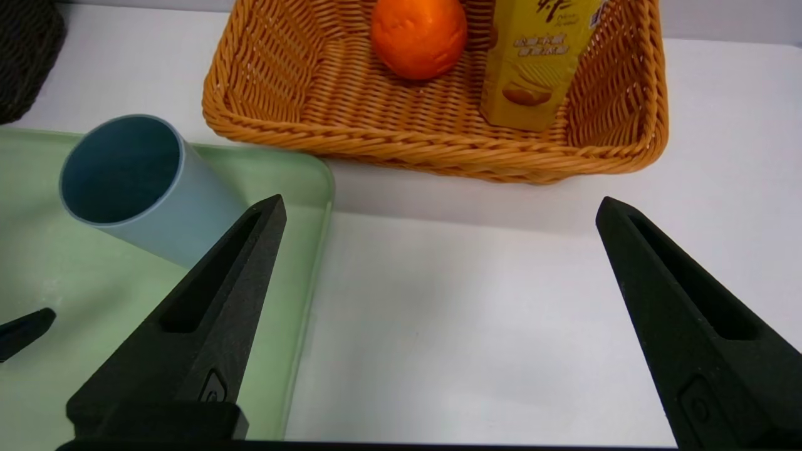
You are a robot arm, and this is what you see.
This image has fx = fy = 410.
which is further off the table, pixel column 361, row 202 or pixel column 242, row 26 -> pixel column 242, row 26
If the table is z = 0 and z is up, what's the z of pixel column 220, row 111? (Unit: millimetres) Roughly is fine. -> 87
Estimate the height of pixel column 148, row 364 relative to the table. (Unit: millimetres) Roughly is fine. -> 230
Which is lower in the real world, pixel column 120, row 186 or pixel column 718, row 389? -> pixel column 120, row 186
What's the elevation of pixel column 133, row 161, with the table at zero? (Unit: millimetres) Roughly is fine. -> 80
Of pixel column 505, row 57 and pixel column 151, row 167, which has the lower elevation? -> pixel column 151, row 167
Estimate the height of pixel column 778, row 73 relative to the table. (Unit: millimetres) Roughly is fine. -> 0
